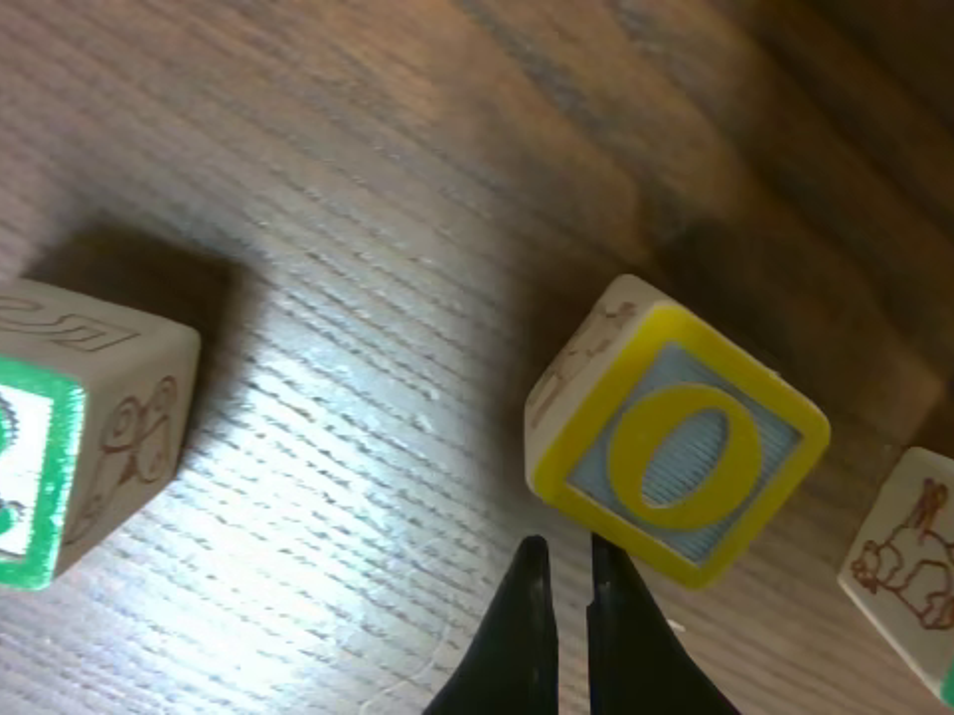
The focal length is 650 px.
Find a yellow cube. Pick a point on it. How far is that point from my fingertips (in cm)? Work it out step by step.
Where the fingertips would meet: at (550, 591), depth ≈ 9.5 cm
Yellow cube: at (674, 439), depth ≈ 8.2 cm
Forward = object depth − fingertip depth = 8.2 − 9.5 = -1.3 cm
Right of the fingertips ≈ 1.6 cm
Down from the fingertips ≈ -2.4 cm
Total distance = √(forward² + right² + down²) = √((-1.3)² + 1.6² + (-2.4)²) = 3.2 cm
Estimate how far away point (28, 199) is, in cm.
9.8
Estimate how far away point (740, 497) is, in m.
0.09
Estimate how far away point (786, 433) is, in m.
0.08
